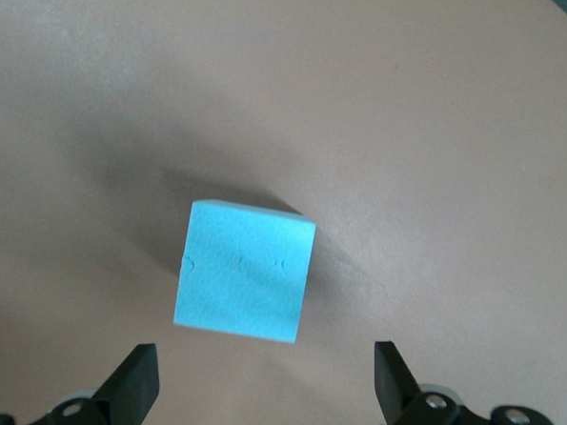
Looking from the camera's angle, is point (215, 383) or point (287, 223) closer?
point (287, 223)

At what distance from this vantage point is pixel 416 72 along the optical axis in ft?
0.77

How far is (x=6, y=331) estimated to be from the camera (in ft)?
0.75

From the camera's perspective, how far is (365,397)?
0.795 ft

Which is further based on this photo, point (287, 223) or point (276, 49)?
point (276, 49)

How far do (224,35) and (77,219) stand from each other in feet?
0.48

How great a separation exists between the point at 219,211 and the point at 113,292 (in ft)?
0.36

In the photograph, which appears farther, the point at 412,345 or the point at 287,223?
the point at 412,345

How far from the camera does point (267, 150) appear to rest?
0.761 feet

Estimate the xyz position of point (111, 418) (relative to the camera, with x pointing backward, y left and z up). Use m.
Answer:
(-0.112, 0.052, -0.063)

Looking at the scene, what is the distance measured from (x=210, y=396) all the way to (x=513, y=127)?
0.27m

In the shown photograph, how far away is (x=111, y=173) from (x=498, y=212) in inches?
9.85

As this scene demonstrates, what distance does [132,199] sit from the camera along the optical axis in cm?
22.9

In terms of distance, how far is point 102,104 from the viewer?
22.6cm

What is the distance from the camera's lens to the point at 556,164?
0.791ft

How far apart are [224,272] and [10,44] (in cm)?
19.3

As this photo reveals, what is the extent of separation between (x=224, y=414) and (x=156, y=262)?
0.11m

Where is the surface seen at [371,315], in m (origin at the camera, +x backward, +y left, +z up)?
(-0.240, -0.057, -0.068)

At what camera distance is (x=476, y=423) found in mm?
100

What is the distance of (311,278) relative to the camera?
0.24 metres

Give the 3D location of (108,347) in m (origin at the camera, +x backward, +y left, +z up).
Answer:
(-0.233, 0.111, -0.085)
